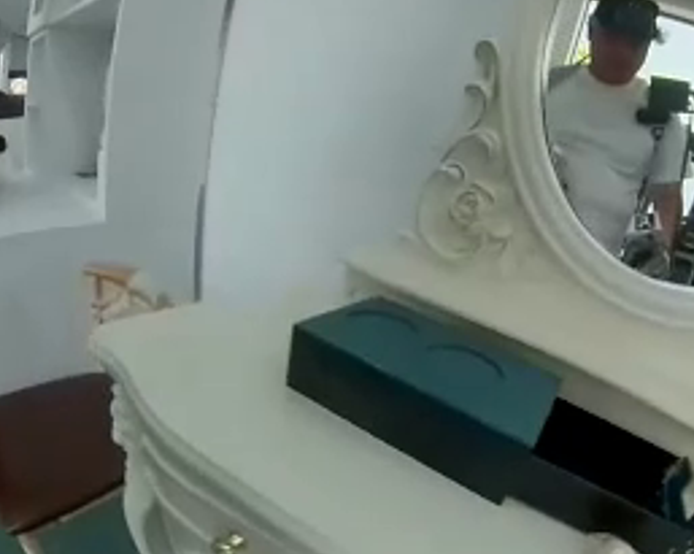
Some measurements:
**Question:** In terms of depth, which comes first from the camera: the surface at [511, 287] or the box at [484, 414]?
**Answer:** the box at [484, 414]

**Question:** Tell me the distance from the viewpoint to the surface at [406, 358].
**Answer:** 384 mm

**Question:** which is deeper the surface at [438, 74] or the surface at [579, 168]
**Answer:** the surface at [438, 74]

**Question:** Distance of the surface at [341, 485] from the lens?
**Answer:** 310 mm

